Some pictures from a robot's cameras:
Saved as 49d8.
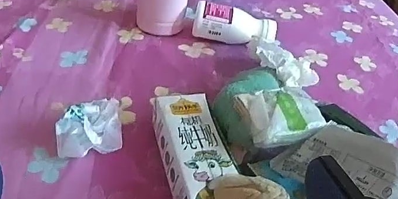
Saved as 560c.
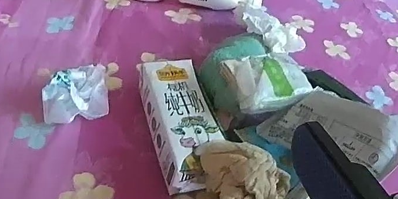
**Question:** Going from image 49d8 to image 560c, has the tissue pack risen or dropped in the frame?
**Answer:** risen

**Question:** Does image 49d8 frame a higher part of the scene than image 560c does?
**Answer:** yes

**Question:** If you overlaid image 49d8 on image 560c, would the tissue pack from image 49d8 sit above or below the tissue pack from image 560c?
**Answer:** below

